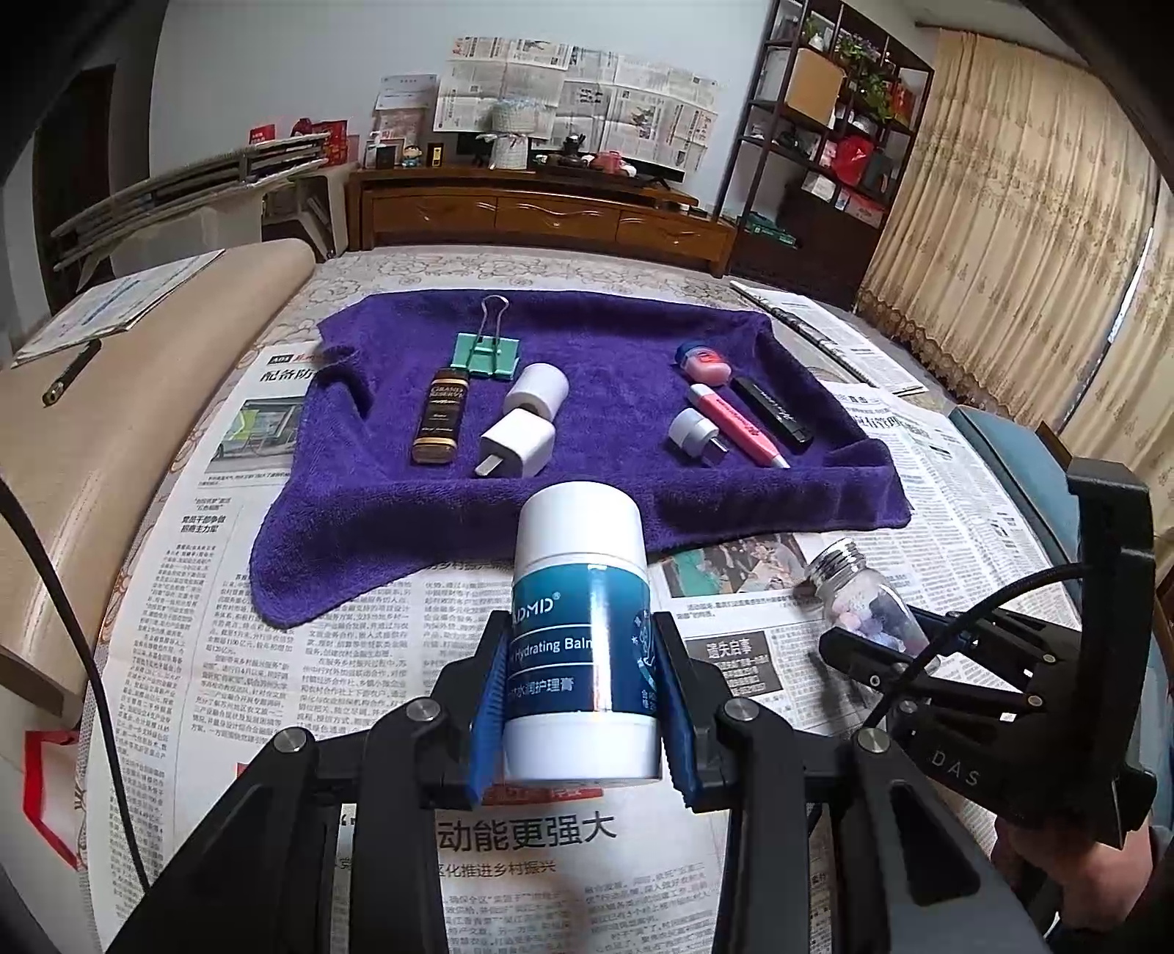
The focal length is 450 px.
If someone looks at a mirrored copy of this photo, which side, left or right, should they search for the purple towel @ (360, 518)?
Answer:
Right.
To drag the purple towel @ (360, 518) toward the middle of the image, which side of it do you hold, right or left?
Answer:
Right.
